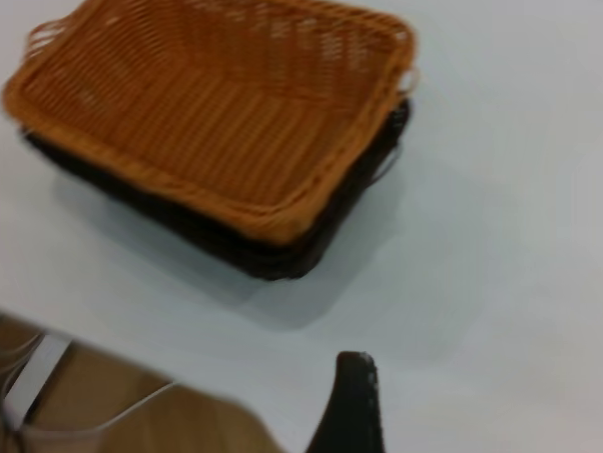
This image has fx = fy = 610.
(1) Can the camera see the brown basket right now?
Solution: yes
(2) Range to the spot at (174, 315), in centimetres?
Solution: It's about 51 cm away.
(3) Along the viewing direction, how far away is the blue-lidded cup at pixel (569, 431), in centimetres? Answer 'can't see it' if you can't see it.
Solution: can't see it
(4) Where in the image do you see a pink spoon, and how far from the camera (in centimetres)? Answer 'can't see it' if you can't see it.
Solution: can't see it
